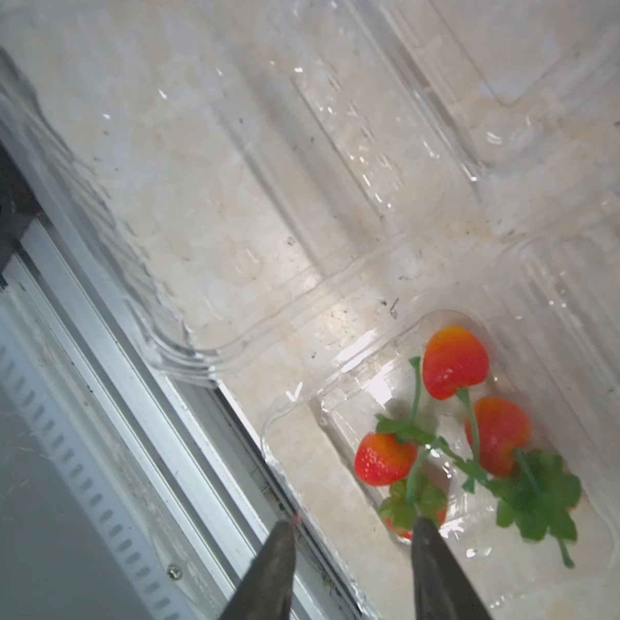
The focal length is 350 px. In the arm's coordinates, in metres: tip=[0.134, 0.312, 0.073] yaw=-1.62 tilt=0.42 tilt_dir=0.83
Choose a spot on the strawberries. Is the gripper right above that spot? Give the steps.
Strawberries: pixel (455, 362)
Going straight down, the gripper lands at: (398, 433)
Gap right in the image ≈ 0.021 m
Gap up in the image ≈ 0.031 m
Image right, in the arm's axes = (cos(yaw), sin(yaw)) = (cos(-1.62), sin(-1.62)) = (-0.049, -0.999)
Image up, in the arm's axes = (-sin(yaw), cos(yaw)) = (0.999, -0.049)
Move = gap right * image right + gap up * image up = 0.021 * (-0.049, -0.999) + 0.031 * (0.999, -0.049) = (0.030, -0.022) m
Goal = tip + move = (0.134, 0.312) + (0.030, -0.022) = (0.164, 0.290) m
Length of the move = sqrt(0.030^2 + (-0.022)^2) = 0.037 m
Lined up (within 0.02 m)? 0.037 >= 0.02, so no
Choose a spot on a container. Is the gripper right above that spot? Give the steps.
Container: pixel (290, 408)
Going straight down, the gripper lands at: (398, 433)
Gap right in the image ≈ -0.055 m
Gap up in the image ≈ -0.004 m
Image right, in the arm's axes = (cos(yaw), sin(yaw)) = (cos(-1.62), sin(-1.62)) = (-0.049, -0.999)
Image up, in the arm's axes = (-sin(yaw), cos(yaw)) = (0.999, -0.049)
Move = gap right * image right + gap up * image up = -0.055 * (-0.049, -0.999) + (-0.004) * (0.999, -0.049) = (-0.001, 0.055) m
Goal = tip + move = (0.134, 0.312) + (-0.001, 0.055) = (0.133, 0.367) m
Length of the move = sqrt((-0.001)^2 + 0.055^2) = 0.055 m
Lined up (within 0.02 m)? 0.055 >= 0.02, so no
